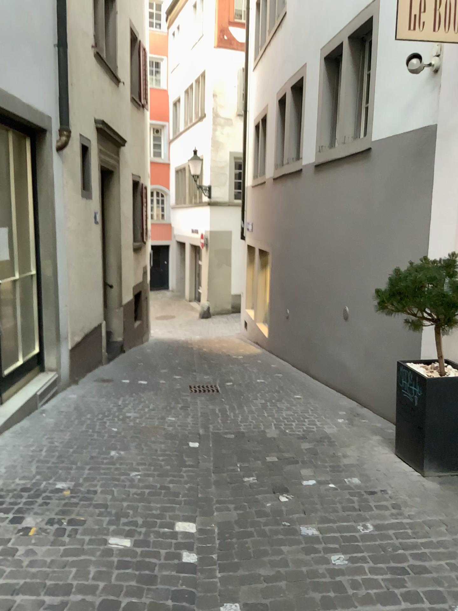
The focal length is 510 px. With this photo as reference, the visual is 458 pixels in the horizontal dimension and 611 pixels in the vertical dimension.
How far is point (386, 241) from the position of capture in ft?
15.4

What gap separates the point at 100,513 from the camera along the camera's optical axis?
9.18ft

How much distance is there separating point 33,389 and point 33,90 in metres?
2.82

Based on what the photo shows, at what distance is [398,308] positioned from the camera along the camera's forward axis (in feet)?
11.6

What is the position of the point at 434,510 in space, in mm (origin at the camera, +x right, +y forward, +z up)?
(1182, 2932, -1215)

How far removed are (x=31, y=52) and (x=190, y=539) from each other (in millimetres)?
4336

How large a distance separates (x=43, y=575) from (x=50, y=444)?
5.68 ft

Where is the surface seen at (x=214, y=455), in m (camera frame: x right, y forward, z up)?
(-0.10, 3.81, -1.17)

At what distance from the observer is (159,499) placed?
119 inches

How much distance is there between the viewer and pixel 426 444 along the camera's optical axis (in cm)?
345

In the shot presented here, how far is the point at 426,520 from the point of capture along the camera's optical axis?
9.24ft

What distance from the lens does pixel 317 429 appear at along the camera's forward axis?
448 cm

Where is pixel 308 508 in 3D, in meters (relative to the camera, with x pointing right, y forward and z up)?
(0.46, 2.95, -1.21)

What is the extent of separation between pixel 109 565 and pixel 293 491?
127 cm

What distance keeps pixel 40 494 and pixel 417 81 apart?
4.03 metres

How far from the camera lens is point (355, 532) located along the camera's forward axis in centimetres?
268

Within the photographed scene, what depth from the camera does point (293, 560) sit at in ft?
7.99

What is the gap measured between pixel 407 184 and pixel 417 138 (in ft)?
1.22
